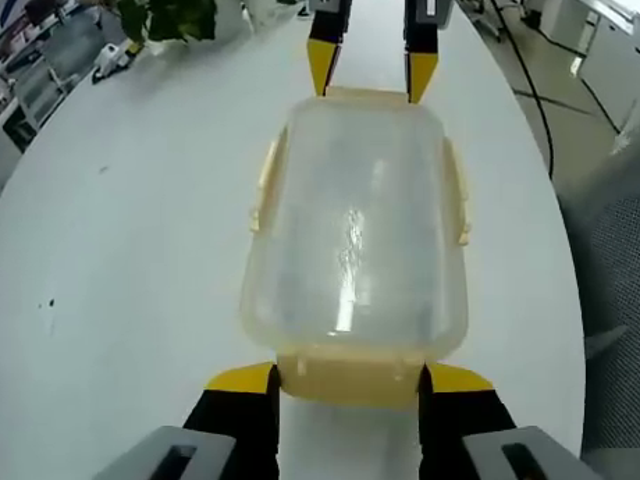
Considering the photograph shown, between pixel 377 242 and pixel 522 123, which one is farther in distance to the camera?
pixel 522 123

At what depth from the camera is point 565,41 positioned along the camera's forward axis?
5.561 feet

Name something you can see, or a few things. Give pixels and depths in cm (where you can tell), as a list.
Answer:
- white table [134, 198]: 31.6 cm
- clear plastic container [354, 226]
- yellow end latch [349, 379]: 11.0 cm

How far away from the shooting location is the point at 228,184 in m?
0.300

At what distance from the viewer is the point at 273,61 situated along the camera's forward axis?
16.62 inches

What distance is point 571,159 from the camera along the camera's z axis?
3.775ft

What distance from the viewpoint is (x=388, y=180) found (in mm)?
219

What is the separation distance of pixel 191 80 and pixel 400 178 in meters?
0.443

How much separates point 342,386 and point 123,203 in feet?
1.147

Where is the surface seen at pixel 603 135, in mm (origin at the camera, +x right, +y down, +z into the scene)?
(1897, -711, 1202)

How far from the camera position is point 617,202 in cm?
17.2

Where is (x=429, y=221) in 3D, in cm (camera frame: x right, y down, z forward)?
(8.0, -1.3, 20.7)

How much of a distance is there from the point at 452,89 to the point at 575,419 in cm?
41.8

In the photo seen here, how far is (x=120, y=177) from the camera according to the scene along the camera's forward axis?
13.47 inches

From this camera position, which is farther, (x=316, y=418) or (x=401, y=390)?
(x=316, y=418)

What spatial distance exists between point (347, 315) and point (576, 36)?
3603 millimetres

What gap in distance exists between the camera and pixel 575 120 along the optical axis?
1.286 m
